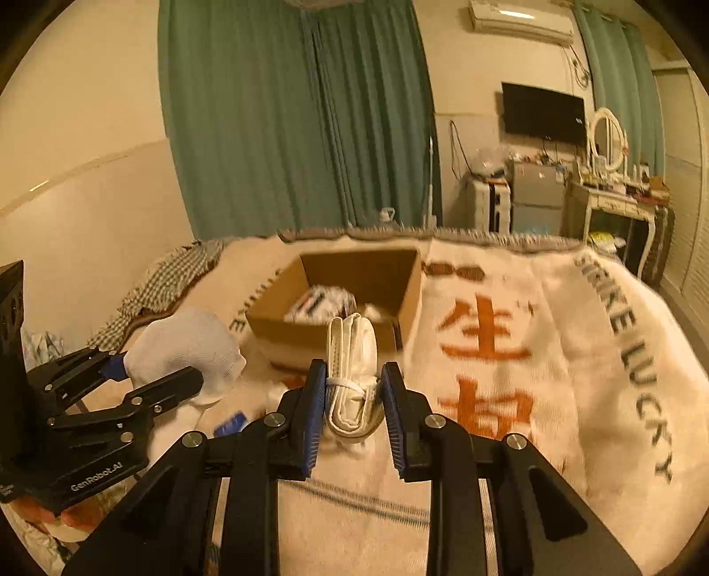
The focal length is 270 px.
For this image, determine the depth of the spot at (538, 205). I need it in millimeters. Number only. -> 1469
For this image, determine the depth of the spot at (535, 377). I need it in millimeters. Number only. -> 294
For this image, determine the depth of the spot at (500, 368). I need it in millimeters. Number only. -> 334
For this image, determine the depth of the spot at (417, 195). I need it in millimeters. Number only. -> 2174
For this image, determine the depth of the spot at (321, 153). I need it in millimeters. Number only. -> 2028
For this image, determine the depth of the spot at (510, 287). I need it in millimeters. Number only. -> 461
